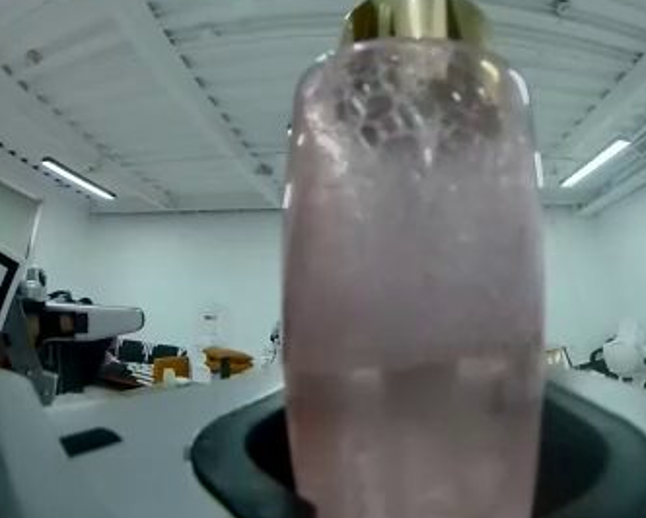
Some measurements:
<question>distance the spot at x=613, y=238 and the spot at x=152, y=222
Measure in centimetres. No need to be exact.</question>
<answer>766 cm</answer>
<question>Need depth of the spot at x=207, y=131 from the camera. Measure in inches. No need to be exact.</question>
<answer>102 in</answer>
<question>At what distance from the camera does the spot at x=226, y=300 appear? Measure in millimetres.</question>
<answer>4533 mm</answer>
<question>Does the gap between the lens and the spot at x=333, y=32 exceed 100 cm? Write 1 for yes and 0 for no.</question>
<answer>1</answer>
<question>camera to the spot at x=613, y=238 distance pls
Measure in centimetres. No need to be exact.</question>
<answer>305 cm</answer>
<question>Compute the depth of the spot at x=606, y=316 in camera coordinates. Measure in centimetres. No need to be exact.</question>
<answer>318 cm</answer>
